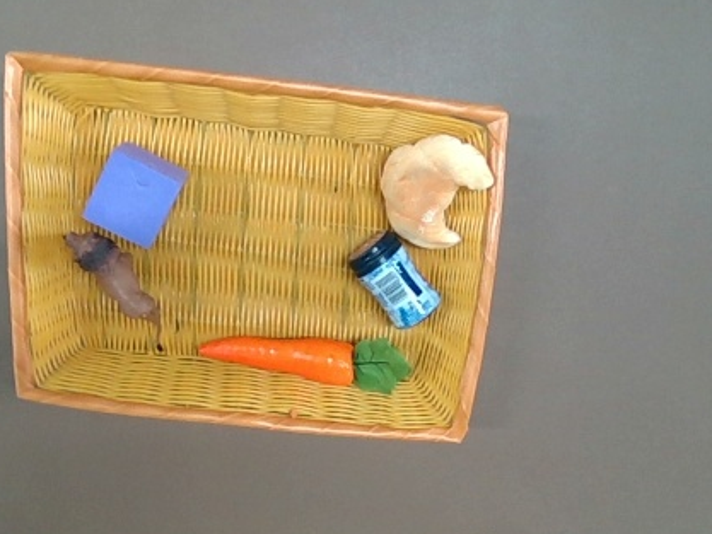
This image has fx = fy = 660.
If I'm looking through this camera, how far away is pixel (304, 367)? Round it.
59 centimetres, roughly.
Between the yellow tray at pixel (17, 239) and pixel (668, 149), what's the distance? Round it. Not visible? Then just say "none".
Roughly 56 centimetres.
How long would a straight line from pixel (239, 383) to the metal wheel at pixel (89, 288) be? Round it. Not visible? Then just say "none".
none
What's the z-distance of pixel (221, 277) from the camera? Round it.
Roughly 59 centimetres from the viewpoint.
